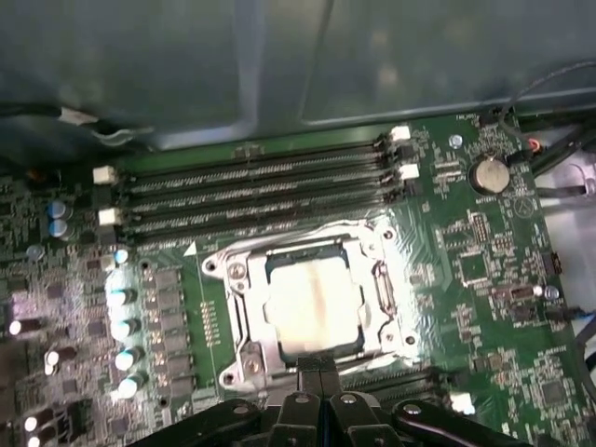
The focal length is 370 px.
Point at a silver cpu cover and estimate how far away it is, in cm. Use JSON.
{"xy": [307, 292], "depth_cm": 18.2}
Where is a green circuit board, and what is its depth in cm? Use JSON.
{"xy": [477, 272], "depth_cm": 20.3}
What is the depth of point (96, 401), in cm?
17.2
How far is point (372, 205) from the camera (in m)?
0.199
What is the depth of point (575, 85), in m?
0.209
